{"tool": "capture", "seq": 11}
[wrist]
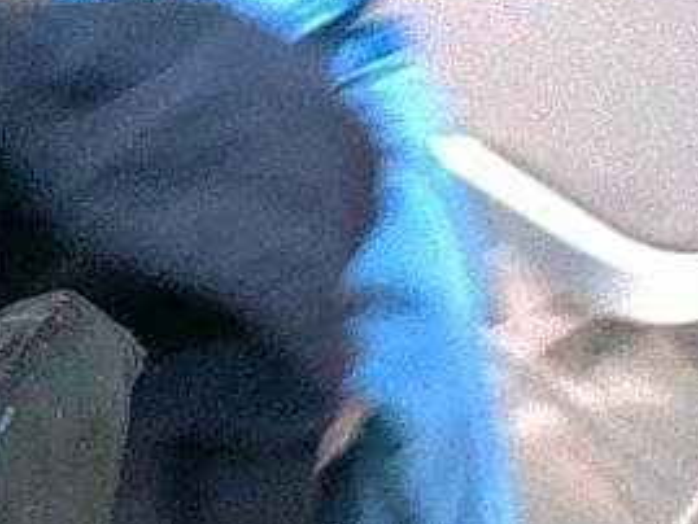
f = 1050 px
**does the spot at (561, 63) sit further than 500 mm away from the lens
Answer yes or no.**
yes

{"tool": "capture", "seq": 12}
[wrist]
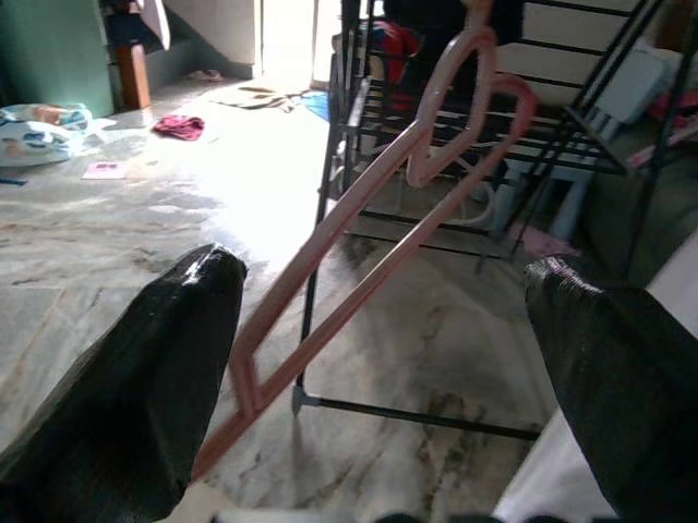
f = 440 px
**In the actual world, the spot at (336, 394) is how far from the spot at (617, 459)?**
around 877 mm

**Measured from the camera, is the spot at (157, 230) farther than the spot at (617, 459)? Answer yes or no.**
yes

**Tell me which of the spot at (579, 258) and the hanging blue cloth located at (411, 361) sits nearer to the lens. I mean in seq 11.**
the hanging blue cloth located at (411, 361)

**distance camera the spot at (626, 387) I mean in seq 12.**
around 67 mm

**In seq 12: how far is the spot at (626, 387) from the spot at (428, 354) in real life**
around 974 mm

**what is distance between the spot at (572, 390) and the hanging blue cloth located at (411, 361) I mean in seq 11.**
around 757 mm

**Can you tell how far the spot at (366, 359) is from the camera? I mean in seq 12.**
around 988 mm

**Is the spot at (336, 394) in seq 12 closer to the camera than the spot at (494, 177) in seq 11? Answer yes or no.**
no

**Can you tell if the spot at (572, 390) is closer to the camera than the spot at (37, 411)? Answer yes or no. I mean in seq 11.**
no

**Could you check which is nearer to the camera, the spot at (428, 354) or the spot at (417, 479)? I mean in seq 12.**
the spot at (417, 479)

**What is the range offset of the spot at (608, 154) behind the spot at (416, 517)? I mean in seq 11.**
around 300 mm

